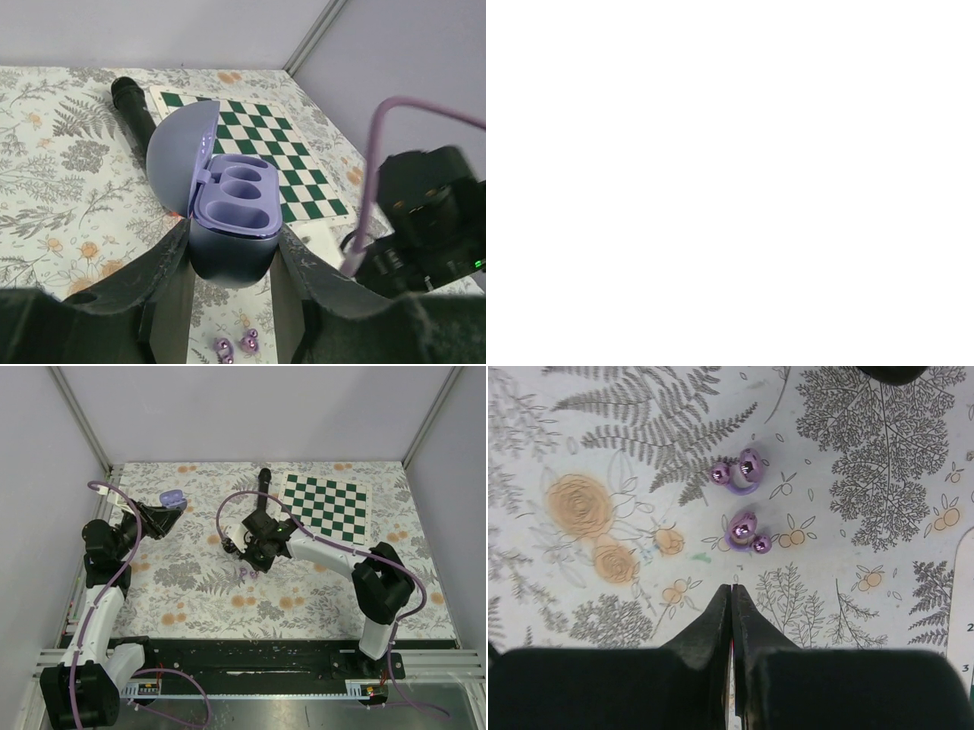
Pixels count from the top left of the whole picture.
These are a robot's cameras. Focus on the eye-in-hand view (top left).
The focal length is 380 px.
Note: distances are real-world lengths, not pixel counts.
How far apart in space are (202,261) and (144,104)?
0.504 meters

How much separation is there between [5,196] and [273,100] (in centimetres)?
61.0

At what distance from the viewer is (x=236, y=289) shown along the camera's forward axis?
1.624ft

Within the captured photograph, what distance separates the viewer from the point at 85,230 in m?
0.441

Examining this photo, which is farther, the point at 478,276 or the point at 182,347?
the point at 478,276

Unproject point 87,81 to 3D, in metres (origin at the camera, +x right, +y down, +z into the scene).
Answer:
(-0.251, -0.162, 0.608)

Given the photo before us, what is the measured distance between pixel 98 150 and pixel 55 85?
135 mm

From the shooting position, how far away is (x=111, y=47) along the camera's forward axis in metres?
0.637

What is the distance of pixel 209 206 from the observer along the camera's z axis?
11.2 cm

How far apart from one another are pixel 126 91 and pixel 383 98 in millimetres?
609

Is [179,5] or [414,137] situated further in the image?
[414,137]

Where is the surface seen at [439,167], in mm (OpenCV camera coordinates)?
(139, -10, 269)

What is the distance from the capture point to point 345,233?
69.1cm

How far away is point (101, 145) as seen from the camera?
536 mm

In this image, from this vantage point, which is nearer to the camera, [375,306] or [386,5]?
[375,306]

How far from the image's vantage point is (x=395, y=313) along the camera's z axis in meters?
0.041

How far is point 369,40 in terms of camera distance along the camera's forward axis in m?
0.898

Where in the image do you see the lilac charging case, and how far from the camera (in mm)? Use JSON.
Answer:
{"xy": [235, 225], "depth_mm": 109}
